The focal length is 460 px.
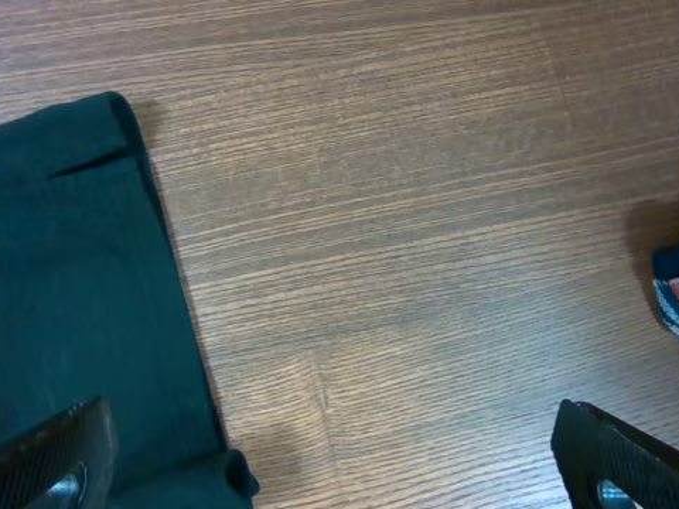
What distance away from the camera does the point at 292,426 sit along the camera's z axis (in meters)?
0.23

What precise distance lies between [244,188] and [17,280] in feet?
0.39

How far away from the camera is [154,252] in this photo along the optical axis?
0.757 feet

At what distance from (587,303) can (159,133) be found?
242mm

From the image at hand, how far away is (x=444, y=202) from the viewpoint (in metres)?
0.24

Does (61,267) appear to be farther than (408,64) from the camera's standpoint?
No

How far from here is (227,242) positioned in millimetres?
235

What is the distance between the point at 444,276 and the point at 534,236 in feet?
0.17

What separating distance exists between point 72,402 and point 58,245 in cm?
7.7

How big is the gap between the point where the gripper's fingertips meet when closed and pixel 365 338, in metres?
0.14

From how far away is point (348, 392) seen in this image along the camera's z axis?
8.99 inches

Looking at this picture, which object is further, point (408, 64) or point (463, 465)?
point (408, 64)

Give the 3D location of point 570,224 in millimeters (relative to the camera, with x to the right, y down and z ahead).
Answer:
(124, -16, 243)

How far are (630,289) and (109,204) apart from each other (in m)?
0.27

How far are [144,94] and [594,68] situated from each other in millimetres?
248

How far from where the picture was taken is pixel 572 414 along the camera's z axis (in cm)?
8.9

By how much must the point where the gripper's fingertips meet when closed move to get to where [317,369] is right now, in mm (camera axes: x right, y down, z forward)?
(-12, 23, 134)

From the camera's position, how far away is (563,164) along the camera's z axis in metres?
0.25

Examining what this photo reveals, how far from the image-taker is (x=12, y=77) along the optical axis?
24.0cm

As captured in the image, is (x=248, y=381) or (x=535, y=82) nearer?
(x=248, y=381)

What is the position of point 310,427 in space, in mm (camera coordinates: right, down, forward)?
(-14, 85, 226)

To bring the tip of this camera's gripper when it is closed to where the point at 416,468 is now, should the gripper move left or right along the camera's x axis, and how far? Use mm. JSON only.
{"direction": "right", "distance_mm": 37}

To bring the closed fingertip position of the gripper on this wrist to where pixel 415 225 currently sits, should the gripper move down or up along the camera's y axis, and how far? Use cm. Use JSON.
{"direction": "up", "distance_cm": 5.0}

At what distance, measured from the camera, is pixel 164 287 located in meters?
0.23

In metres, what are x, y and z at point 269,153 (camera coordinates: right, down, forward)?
(-0.037, -0.053, 0.241)
